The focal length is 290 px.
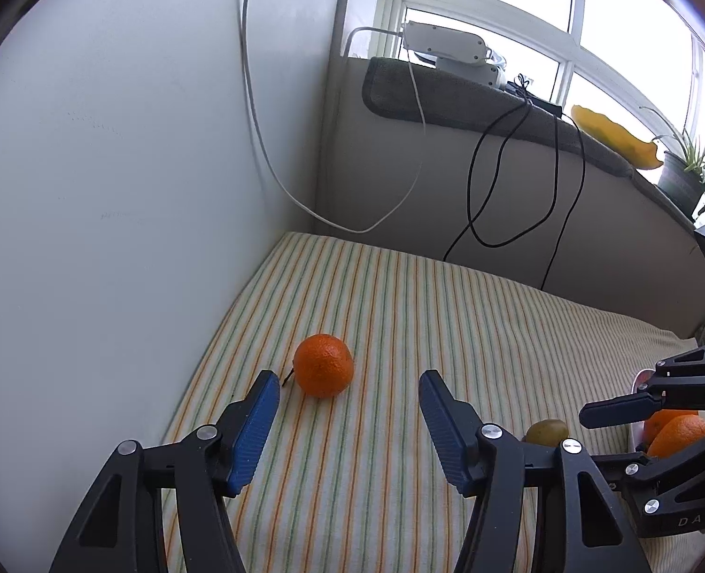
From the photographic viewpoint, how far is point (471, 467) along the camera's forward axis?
0.194 feet

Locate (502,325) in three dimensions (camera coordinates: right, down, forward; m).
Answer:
(0.133, 0.033, 0.230)

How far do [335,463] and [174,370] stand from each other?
0.353ft

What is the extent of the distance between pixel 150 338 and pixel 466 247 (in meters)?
0.39

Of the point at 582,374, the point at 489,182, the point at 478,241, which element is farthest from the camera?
the point at 478,241

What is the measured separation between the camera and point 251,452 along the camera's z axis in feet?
0.24

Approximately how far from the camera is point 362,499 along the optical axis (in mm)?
122

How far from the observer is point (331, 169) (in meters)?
0.38

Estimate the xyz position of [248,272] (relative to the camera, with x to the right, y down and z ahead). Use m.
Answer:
(-0.088, -0.012, 0.233)

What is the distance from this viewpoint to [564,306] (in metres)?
0.26

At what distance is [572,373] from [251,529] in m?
0.27

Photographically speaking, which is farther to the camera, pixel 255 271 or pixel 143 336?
pixel 255 271

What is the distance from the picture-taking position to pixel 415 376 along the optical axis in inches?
7.29

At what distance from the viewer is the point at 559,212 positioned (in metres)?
0.34

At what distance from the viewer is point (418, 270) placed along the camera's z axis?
0.27m

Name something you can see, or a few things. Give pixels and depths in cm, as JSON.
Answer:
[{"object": "striped cloth", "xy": [402, 318], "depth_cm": 22.2}]

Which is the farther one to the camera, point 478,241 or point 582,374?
point 478,241

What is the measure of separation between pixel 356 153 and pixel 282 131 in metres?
0.15
